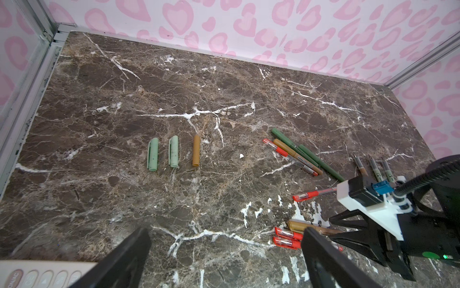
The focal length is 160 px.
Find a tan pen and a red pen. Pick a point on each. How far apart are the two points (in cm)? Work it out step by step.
Tan pen: pixel (277, 141), depth: about 38.2 cm
Red pen: pixel (301, 197), depth: about 34.3 cm
Difference across the image: about 11.8 cm
Depth difference = 38.2 - 34.3 = 3.9 cm
Straight-line distance = sqrt(difference across the image^2 + depth difference^2) = sqrt(11.8^2 + 3.9^2) = 12.4 cm
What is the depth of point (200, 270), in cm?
24.9
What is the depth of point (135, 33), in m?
0.42
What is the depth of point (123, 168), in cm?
27.7
